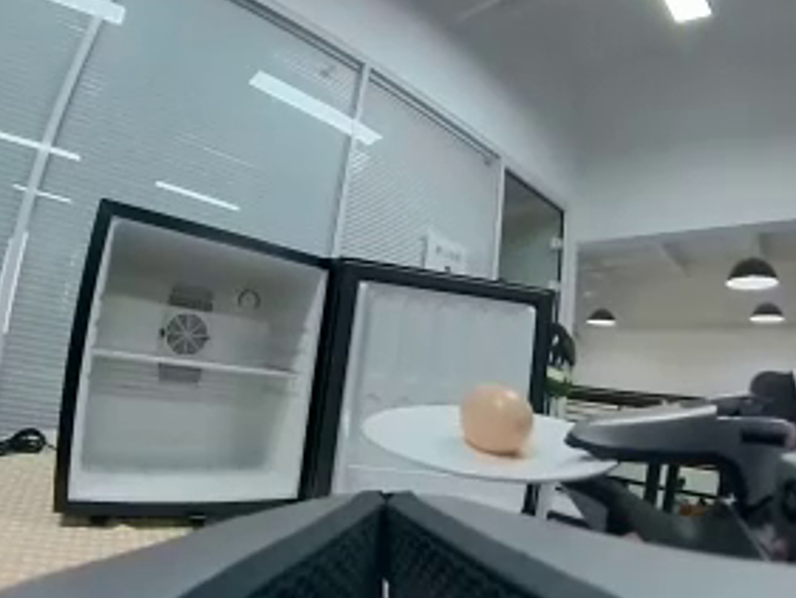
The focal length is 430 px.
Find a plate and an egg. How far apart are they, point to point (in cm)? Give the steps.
Plate: at (434, 443), depth: about 23.0 cm
Egg: at (497, 415), depth: about 23.1 cm
Offset in the image plane: about 3.9 cm
Depth offset = 23.1 - 23.0 = 0.1 cm
Straight-line distance = sqrt(offset in the image plane^2 + depth offset^2) = sqrt(3.9^2 + 0.1^2) = 3.9 cm
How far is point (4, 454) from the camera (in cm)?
66.8
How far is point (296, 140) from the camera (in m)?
1.629
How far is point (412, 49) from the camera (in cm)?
205.2
